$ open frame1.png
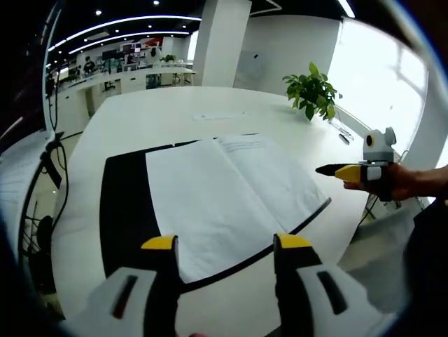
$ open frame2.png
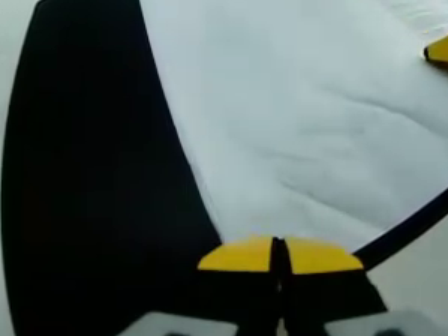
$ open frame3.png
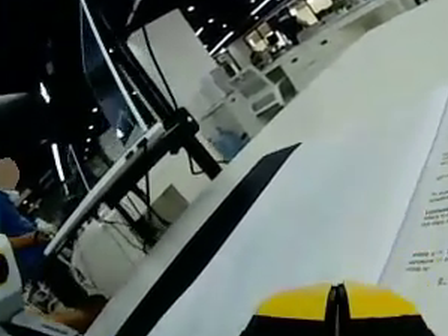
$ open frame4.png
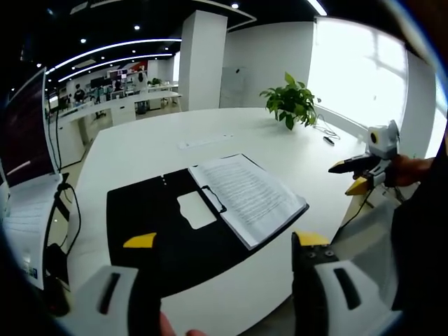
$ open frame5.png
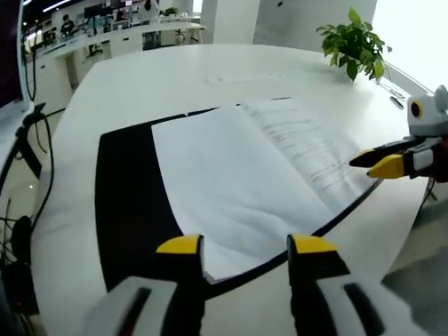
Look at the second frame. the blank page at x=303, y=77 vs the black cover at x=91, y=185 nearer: black cover
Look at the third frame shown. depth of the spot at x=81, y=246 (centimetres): 160
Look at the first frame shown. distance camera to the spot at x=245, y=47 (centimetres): 266
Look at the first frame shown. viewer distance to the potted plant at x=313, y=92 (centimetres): 69
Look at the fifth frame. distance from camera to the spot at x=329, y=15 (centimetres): 162
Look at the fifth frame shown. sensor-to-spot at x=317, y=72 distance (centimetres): 72
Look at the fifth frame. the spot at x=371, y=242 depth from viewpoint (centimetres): 19
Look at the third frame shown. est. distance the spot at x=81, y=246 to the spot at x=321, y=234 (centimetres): 171
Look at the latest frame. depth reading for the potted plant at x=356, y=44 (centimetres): 56
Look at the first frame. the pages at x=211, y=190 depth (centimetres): 27
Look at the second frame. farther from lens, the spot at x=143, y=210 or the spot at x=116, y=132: spot at x=116, y=132
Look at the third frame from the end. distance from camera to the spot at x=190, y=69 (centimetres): 451
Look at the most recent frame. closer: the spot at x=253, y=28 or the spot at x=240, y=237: spot at x=240, y=237
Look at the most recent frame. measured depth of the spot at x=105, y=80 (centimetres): 51
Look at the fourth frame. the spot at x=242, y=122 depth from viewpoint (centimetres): 94
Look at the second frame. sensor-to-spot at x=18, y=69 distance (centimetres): 20
